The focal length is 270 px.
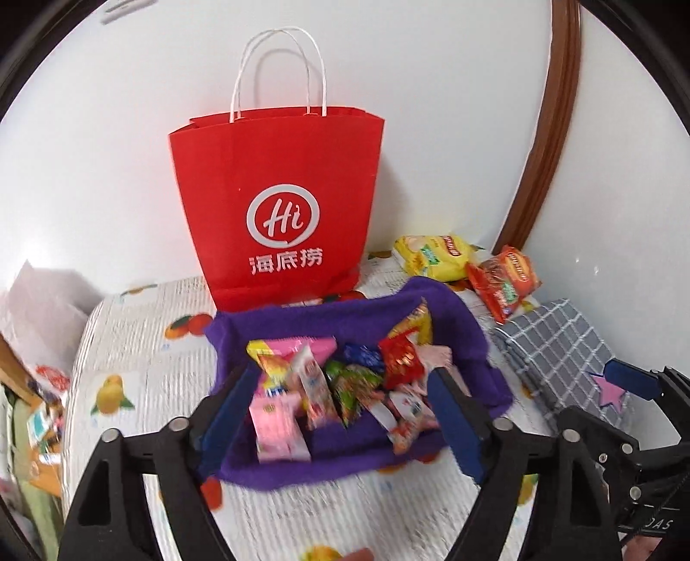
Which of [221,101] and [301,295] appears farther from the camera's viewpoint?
[301,295]

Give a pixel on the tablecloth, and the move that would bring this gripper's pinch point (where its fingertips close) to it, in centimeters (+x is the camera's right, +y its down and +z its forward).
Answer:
(142, 358), offset (-28.4, 4.9, 16.7)

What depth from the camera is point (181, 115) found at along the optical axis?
0.237 m

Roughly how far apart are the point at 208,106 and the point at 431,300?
42.2 cm

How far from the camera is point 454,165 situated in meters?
0.427

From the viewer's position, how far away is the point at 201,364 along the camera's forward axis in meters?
0.310

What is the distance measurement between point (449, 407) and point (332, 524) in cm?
21.1

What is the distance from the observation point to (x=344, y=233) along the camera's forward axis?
33.2cm

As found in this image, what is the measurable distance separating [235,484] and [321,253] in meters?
0.292

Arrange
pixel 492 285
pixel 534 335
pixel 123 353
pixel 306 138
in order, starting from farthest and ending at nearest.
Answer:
1. pixel 492 285
2. pixel 534 335
3. pixel 123 353
4. pixel 306 138

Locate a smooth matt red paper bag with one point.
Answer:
[276, 173]

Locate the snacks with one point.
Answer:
(336, 389)

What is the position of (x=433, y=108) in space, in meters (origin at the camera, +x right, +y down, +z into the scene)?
(0.154, -0.314, 0.333)

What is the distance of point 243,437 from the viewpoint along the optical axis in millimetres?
228

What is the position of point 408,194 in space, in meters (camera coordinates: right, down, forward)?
(0.126, -0.195, 0.451)

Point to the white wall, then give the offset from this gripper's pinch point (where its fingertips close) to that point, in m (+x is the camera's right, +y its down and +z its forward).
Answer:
(431,108), offset (0.150, -0.348, 0.202)

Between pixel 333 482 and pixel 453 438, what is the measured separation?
0.665 feet

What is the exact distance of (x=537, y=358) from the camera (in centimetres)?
30.7

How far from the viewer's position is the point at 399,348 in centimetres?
30.6

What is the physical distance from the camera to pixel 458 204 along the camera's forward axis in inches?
19.77

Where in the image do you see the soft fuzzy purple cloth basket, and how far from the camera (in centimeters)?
(470, 332), 33.6 centimeters

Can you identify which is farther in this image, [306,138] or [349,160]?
[349,160]
